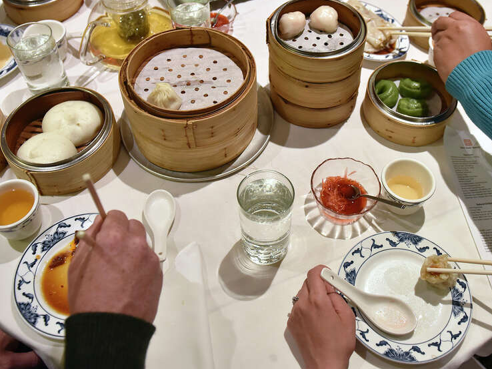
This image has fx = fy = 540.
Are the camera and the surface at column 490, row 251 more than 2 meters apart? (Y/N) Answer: N.
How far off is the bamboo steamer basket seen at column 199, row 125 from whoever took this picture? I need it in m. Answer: 0.661 meters.
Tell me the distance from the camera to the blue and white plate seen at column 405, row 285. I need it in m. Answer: 0.621 meters.
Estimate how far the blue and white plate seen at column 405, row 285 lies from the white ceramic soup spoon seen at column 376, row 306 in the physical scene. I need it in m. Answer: 0.051 meters.
